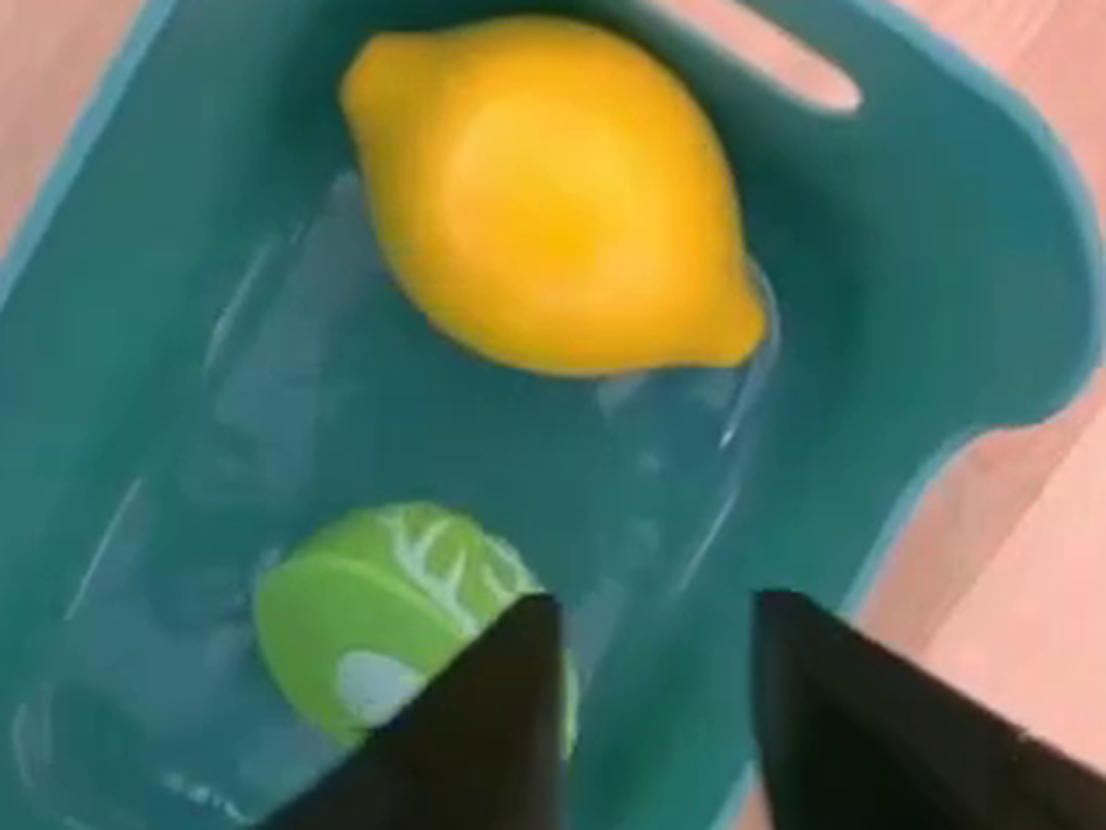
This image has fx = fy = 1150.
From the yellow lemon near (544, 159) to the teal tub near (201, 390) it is 6.6 cm.
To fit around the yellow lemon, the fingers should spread 4.2 cm.
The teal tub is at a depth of 16.5 cm.
